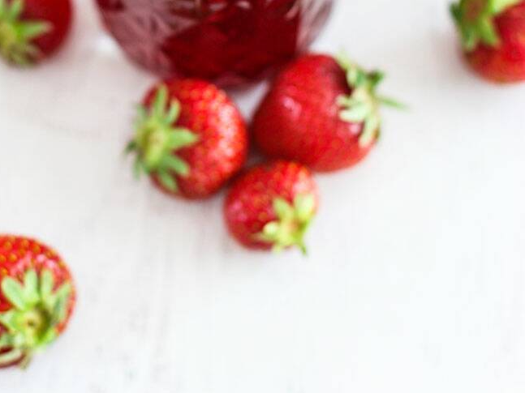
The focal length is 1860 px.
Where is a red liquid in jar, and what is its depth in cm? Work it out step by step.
Location: (214, 3)
Edges: (97, 2), (331, 5)
Size in the image = √((331 − 97)² + (5 − 2)²) = 234 px
Actual size ≈ 6.2 cm
Distance from the camera = focal length × actual size / size in the image = 1860 × 6.2 / 234 = 49.3 cm
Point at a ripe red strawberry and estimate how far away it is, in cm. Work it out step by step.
Location: (320, 113)
Edges: (252, 131), (393, 102)
Size in the image = √((393 − 252)² + (131 − 102)²) = 144 px
Actual size ≈ 3.8 cm
Distance from the camera = focal length × actual size / size in the image = 1860 × 3.8 / 144 = 49.1 cm
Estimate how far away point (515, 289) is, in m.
0.498
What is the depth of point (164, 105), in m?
0.493
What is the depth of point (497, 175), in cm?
51.3
